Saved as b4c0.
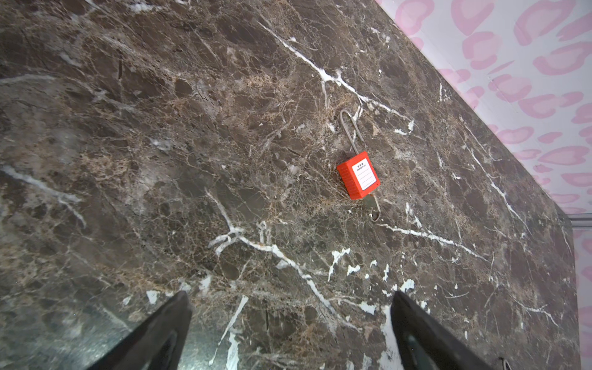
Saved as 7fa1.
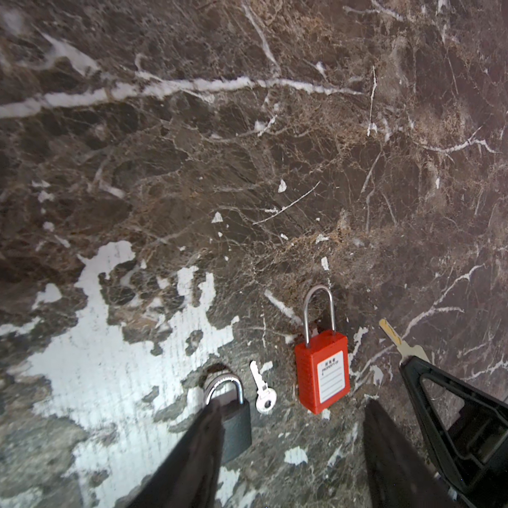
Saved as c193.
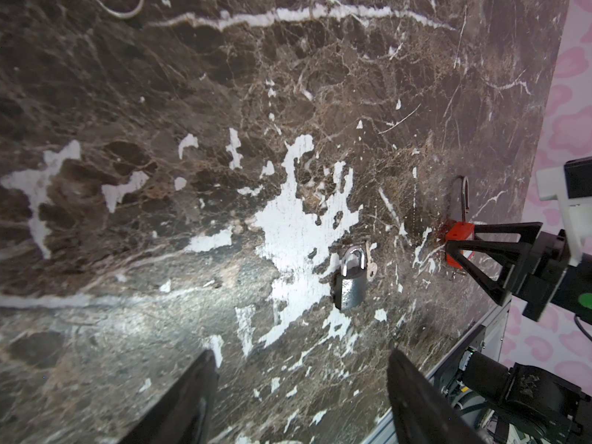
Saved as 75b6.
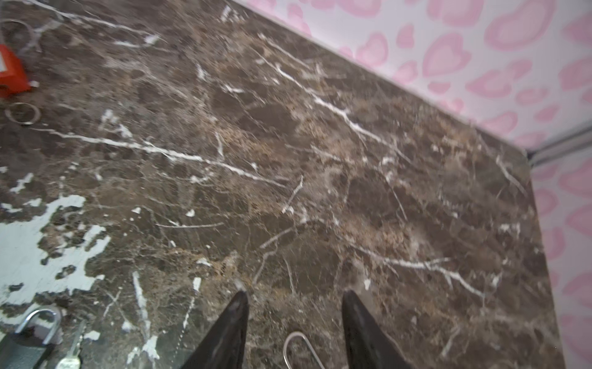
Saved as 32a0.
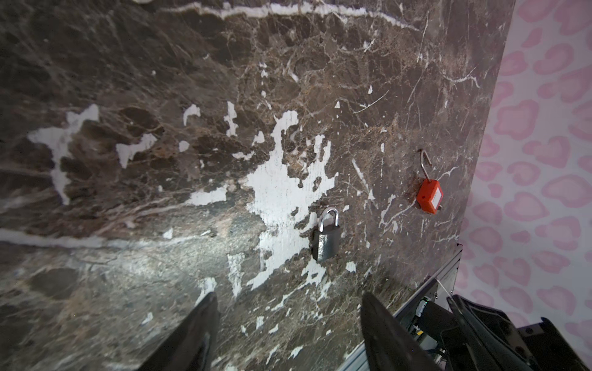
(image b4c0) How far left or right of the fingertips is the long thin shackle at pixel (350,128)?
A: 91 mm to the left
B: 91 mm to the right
B
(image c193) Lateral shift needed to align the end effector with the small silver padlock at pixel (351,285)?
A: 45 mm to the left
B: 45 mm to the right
B
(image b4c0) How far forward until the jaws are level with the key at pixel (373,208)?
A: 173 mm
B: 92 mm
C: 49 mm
A
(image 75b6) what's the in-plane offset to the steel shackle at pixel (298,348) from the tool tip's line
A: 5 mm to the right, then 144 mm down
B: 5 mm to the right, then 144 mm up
A
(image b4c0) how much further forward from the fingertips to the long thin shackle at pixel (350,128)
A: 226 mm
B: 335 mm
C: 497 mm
A
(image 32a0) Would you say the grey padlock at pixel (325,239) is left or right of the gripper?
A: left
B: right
B
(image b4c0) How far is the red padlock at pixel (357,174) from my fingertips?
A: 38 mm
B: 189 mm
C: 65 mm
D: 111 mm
B
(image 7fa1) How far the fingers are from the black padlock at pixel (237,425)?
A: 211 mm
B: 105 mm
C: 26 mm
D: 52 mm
B
